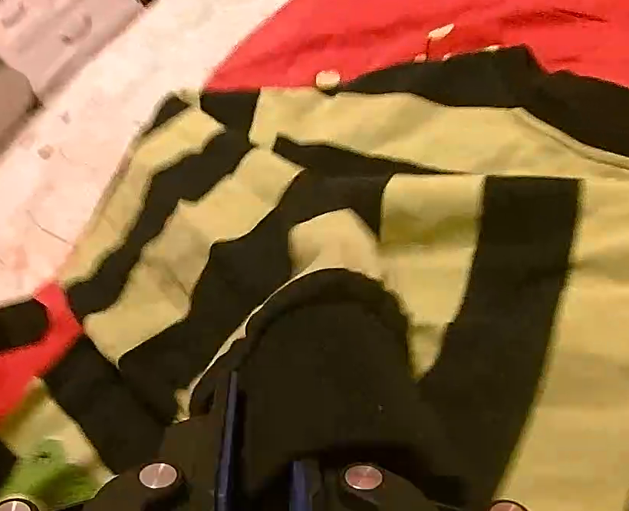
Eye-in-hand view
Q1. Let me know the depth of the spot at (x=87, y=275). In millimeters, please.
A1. approx. 250 millimeters

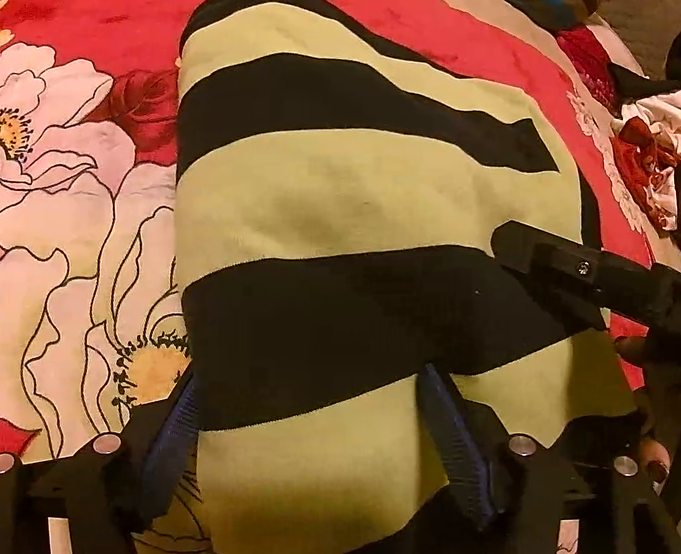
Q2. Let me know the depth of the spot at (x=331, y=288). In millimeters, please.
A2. approx. 95 millimeters

